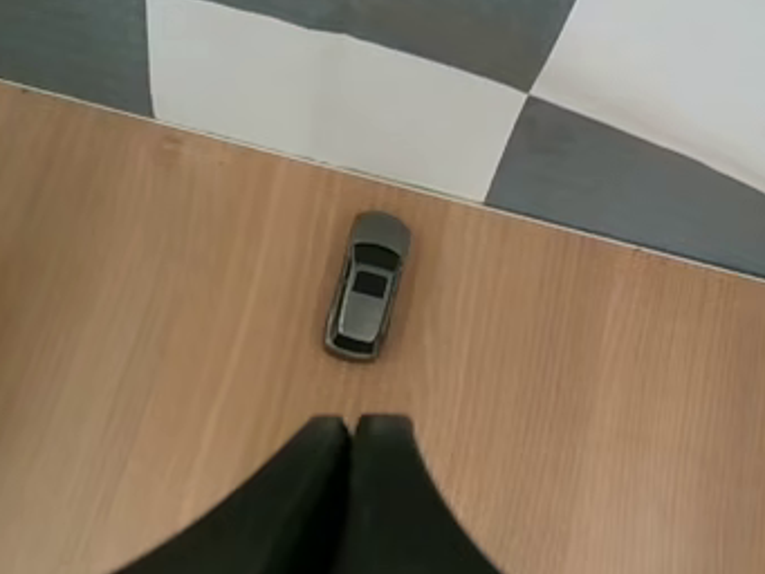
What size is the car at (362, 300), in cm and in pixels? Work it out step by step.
Physical size: about 6.7 cm
Edges: (347, 358), (387, 213)
Size in the image = sqrt((387 - 347)^2 + (358 - 213)^2) = 150 px
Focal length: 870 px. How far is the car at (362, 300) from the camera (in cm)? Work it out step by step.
Depth = focal length * physical size / size in the image = 870 * 6.7 / 150 = 38.9 cm
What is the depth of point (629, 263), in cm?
41.9
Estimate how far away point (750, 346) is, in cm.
41.6
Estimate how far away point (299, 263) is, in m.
0.392
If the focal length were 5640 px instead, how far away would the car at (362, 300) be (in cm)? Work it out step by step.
Depth = focal length * physical size / size in the image = 5640 * 6.7 / 150 = 251.9 cm
